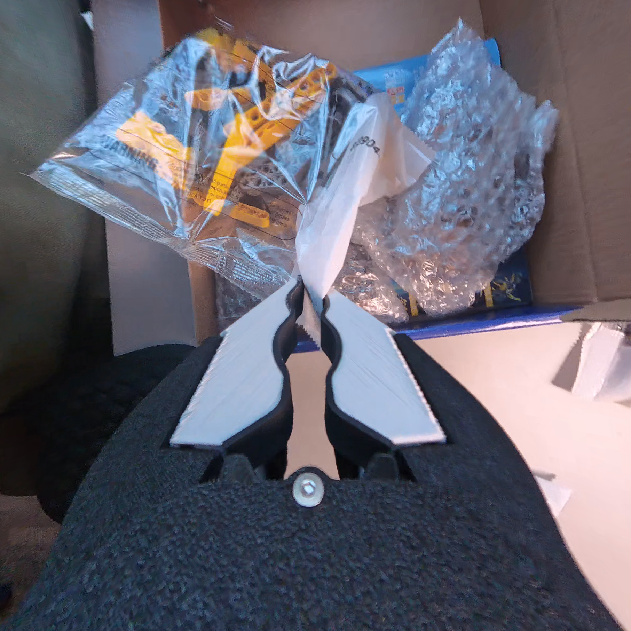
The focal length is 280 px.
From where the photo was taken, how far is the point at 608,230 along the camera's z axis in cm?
13.9

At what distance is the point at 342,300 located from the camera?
116 mm

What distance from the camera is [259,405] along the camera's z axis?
72 millimetres

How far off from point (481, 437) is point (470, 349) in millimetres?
160

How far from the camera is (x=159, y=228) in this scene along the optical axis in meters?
0.142

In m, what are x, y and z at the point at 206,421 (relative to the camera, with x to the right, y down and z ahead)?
(-0.027, 0.026, 0.068)

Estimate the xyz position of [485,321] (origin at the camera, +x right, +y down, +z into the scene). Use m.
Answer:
(0.093, 0.003, 0.155)

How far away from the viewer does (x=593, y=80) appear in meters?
0.137

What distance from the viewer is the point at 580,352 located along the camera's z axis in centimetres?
19.9

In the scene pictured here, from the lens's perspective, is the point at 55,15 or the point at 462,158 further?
the point at 55,15

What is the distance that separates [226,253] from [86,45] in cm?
26.5

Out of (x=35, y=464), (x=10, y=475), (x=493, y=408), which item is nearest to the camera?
(x=493, y=408)

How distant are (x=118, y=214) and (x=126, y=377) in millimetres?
134

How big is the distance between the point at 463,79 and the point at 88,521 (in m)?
0.238

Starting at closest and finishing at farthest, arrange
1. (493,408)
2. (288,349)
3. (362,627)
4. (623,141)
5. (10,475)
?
(362,627) < (288,349) < (623,141) < (493,408) < (10,475)

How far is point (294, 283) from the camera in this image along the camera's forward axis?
123 mm

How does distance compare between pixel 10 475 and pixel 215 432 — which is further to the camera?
pixel 10 475

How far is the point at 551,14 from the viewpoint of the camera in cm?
15.2

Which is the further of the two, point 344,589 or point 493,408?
point 493,408

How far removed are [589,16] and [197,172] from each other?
0.687 ft

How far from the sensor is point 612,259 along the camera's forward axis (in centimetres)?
13.9

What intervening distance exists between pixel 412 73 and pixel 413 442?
0.812 ft

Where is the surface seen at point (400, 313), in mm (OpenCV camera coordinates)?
(52, -2, 175)
